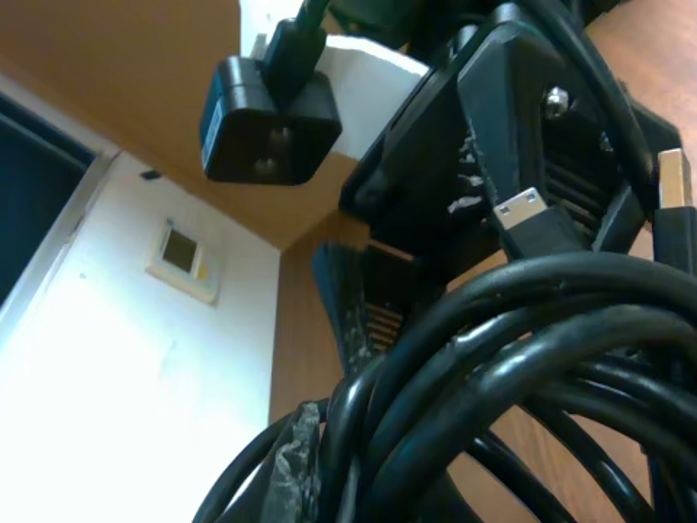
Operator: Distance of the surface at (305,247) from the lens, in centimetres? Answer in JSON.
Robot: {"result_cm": 97.3}
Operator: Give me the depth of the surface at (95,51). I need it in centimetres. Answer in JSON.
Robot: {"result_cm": 75.0}
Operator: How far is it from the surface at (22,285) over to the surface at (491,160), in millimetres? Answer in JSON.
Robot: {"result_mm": 699}
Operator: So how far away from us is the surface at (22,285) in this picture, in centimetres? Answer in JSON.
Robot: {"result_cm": 63.4}
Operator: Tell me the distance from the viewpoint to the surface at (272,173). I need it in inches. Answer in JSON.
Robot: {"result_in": 6.9}
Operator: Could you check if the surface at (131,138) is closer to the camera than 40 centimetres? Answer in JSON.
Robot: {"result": false}
